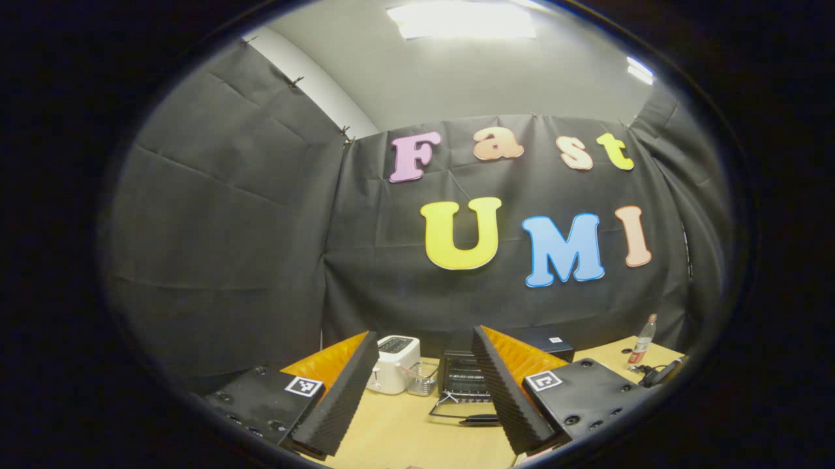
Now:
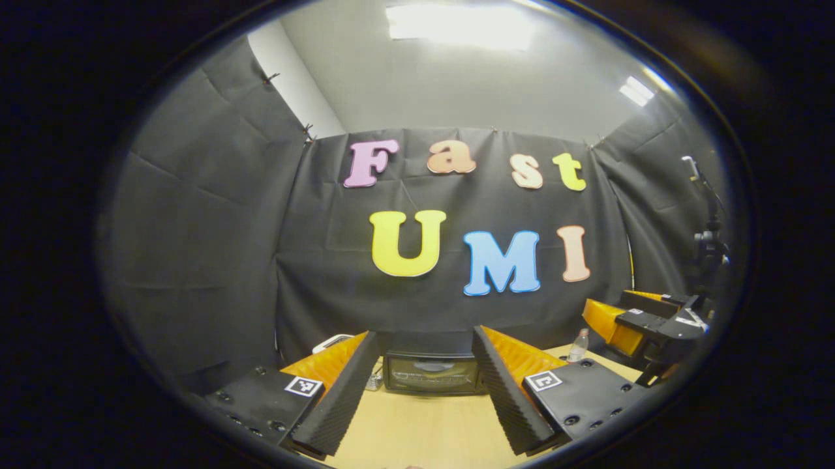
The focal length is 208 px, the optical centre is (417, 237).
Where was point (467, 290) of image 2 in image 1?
[529, 282]
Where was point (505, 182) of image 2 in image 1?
[556, 164]
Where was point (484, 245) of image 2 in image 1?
[544, 231]
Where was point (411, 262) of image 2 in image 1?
[468, 253]
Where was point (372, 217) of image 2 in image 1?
[423, 210]
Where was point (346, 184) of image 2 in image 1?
[391, 179]
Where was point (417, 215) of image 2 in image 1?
[471, 203]
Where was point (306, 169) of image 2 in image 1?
[349, 168]
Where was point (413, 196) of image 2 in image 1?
[463, 185]
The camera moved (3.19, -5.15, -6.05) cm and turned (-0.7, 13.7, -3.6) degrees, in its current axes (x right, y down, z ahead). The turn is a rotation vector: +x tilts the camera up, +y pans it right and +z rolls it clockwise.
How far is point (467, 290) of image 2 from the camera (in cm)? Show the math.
In image 1: (529, 282)
Lens distortion: too large to triangulate
Estimated depth ~ 83.7 cm
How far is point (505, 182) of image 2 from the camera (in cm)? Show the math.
In image 1: (556, 164)
Lens distortion: too large to triangulate
Estimated depth ~ 102.4 cm
